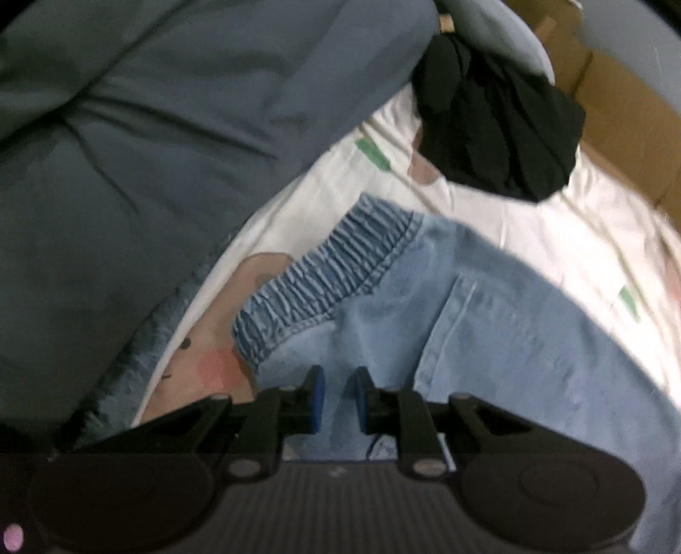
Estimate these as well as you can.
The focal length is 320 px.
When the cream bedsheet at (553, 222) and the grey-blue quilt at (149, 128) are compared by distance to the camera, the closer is the grey-blue quilt.
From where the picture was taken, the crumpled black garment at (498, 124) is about 288 mm away.
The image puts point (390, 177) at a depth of 292 mm.
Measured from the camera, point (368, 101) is 294 mm away.
